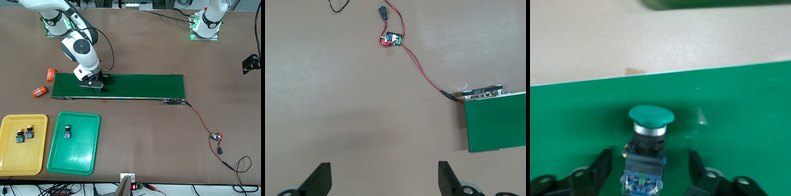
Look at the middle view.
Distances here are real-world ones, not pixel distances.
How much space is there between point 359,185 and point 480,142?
423mm

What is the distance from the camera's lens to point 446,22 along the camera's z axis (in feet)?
1.767

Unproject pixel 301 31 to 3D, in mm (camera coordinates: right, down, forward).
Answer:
(-300, -211, 576)

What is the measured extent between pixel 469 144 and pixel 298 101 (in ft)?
1.829

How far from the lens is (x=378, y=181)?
622 millimetres

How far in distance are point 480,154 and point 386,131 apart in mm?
314

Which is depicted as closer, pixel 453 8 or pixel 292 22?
pixel 453 8

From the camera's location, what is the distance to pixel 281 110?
616 millimetres

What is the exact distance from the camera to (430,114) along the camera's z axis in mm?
578

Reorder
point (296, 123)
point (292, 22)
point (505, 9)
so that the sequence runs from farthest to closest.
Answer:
point (296, 123), point (292, 22), point (505, 9)

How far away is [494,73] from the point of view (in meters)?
0.546

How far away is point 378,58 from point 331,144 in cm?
33.0

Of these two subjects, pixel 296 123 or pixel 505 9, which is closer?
pixel 505 9

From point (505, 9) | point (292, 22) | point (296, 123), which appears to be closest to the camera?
point (505, 9)

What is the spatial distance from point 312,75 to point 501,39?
1.965ft

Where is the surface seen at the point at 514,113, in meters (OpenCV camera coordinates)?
(0.327, 0.042, 0.489)

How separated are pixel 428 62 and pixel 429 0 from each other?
0.183 m

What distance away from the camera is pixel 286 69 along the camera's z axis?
596 millimetres

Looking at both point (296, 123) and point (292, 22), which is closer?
point (292, 22)

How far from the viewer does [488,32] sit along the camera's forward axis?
20.98 inches

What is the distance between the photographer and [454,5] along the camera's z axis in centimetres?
53.1

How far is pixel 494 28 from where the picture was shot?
53.0cm

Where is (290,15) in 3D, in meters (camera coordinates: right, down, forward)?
(-0.332, -0.260, 0.572)
